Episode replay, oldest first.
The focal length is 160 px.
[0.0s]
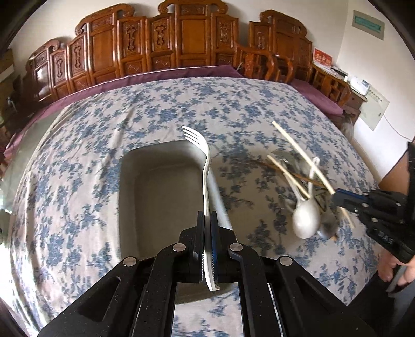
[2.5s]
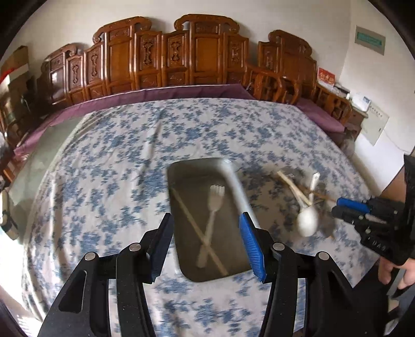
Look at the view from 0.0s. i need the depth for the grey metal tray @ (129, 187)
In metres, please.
0.217 meters
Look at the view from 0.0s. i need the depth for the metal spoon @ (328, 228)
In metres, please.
0.207 meters
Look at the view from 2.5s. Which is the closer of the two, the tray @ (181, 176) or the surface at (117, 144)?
The tray @ (181, 176)
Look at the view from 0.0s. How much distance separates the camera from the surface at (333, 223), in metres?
0.207 meters
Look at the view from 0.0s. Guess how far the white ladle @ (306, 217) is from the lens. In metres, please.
0.201 meters
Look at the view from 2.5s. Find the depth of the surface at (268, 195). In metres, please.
0.319 meters
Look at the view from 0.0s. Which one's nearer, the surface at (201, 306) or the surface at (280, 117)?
The surface at (201, 306)
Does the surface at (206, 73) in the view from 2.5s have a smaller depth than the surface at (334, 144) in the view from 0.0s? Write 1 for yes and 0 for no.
0
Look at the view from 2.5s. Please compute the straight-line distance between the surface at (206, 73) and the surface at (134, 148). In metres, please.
1.037 meters
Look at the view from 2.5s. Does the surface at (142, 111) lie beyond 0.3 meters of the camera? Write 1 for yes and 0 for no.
1
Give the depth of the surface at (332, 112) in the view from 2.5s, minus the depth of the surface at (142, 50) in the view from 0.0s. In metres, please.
0.229 meters
